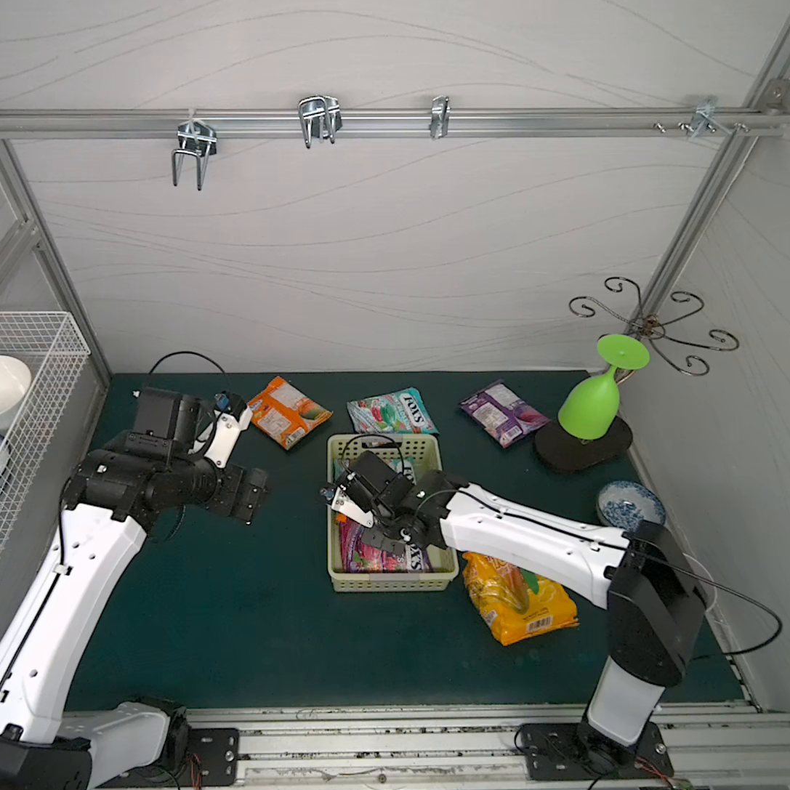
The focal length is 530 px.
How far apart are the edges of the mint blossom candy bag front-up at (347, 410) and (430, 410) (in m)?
0.182
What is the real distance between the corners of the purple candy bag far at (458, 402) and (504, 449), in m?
0.143
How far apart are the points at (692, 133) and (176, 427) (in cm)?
87.3
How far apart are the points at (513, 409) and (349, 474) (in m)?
0.576
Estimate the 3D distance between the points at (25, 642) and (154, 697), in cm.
31.1
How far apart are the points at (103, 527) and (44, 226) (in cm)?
75.0
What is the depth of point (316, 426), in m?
1.136
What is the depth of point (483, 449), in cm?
113.1
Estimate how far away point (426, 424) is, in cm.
113.8
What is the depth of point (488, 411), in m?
1.153
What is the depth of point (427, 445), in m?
1.040
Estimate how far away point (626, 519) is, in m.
0.996
